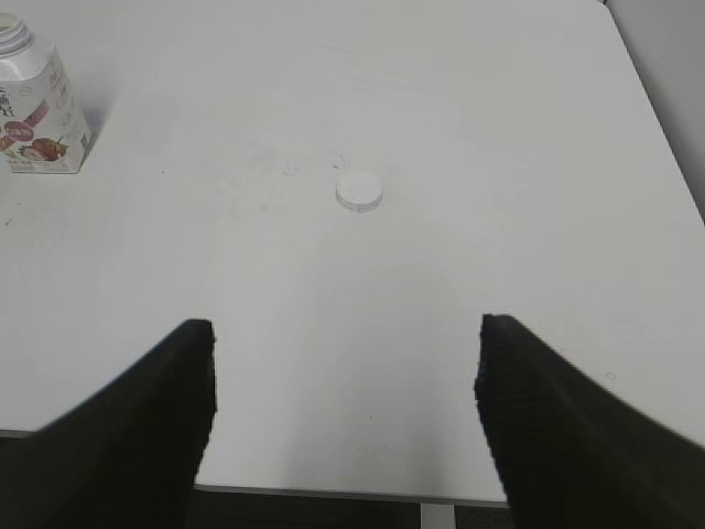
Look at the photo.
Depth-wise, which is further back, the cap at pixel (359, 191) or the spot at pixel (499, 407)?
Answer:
the cap at pixel (359, 191)
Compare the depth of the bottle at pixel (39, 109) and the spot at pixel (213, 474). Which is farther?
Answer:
the bottle at pixel (39, 109)
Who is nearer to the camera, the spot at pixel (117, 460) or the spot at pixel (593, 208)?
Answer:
the spot at pixel (117, 460)
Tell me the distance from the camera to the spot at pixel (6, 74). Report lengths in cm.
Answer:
about 36.6 cm
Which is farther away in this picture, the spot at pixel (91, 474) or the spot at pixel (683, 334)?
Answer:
the spot at pixel (683, 334)
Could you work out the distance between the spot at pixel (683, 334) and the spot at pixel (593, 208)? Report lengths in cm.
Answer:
about 11.8 cm
